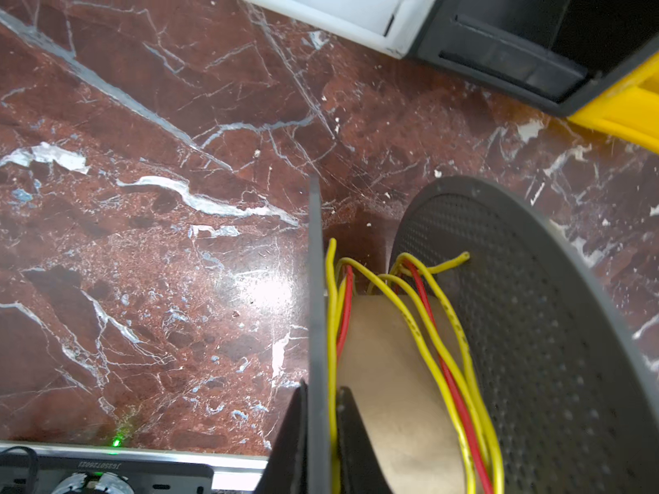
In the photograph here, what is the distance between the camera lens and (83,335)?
8.50 inches

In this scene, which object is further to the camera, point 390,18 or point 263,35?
point 263,35

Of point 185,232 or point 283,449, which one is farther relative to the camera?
point 185,232

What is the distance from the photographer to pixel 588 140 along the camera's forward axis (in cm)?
23.0

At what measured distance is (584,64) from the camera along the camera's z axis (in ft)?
0.58

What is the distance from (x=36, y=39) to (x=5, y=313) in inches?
7.13

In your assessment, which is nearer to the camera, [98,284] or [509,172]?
[98,284]

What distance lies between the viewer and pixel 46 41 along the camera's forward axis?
160 millimetres

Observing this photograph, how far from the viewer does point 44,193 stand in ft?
0.60

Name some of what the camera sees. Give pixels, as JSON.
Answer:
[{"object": "cardboard core", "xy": [383, 342]}, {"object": "thin yellow cable", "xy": [413, 316]}]

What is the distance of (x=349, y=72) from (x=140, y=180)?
16.0 centimetres

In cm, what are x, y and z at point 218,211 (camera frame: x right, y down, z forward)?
(-8.2, -2.5, 20.3)

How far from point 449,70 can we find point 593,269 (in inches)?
9.37

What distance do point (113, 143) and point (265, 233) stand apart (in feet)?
0.37

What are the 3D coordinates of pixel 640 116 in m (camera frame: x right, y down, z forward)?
(0.203, -0.080, 0.185)

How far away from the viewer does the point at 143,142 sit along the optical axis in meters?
0.18

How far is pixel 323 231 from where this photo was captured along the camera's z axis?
219 millimetres

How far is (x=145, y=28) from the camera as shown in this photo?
16.6 cm
